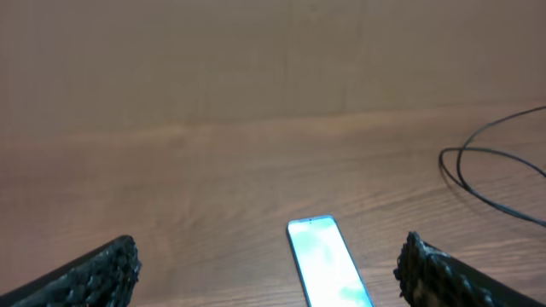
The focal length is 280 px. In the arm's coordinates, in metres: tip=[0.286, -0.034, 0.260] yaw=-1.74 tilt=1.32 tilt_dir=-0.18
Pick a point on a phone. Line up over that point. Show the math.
Phone: pixel (334, 288)
Where the gripper would land: below the picture
Gap right in the picture: about 0.092 m
Gap up in the picture: about 0.104 m
Picture right, in the arm's axes = (cos(yaw), sin(yaw)) = (cos(-1.74), sin(-1.74)) = (-0.168, -0.986)
Picture up, in the arm's axes = (-sin(yaw), cos(yaw)) = (0.986, -0.168)
Move = gap right * picture right + gap up * picture up = 0.092 * (-0.168, -0.986) + 0.104 * (0.986, -0.168) = (0.087, -0.108) m
New position = tip + move = (0.286, -0.034) + (0.087, -0.108) = (0.373, -0.142) m
Distance to move = sqrt(0.087^2 + (-0.108)^2) = 0.139 m
Lined up to begin with (within 0.02 m)? 0.139 >= 0.02, so no
